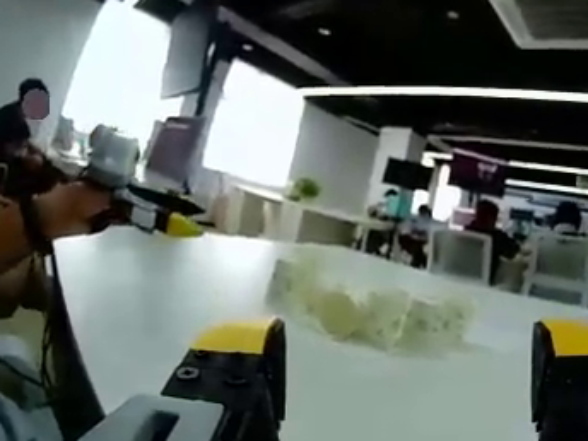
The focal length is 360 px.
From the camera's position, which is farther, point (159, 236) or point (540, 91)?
point (540, 91)

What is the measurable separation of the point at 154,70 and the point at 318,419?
5157 millimetres

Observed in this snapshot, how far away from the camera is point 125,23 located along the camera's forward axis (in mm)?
4087

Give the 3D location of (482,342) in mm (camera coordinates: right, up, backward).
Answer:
(319, -233, -563)

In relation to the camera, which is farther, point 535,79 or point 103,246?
point 535,79

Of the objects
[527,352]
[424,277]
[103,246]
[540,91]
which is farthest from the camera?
[540,91]

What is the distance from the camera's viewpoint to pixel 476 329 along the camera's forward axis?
63.9 centimetres

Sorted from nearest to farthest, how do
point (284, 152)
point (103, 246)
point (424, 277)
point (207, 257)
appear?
point (103, 246), point (207, 257), point (424, 277), point (284, 152)

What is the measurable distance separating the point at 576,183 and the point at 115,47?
23.423 ft

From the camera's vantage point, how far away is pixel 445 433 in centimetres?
29.5

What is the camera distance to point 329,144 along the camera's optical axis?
6382mm

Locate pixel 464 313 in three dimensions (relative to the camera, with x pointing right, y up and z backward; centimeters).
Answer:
(26.5, -16.1, -53.3)

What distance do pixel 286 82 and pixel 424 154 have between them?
2.740m

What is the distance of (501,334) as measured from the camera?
609 millimetres

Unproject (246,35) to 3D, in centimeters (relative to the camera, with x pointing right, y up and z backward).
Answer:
(-76.0, 241.8, -443.2)

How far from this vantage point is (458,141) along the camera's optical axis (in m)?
5.483

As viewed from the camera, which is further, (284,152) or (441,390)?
(284,152)

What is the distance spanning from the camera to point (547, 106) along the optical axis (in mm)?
3697

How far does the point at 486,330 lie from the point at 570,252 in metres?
1.803

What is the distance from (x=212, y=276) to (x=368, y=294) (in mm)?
328

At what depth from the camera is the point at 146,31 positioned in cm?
429.1

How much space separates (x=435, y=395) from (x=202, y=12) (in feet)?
4.017

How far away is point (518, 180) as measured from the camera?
5003mm
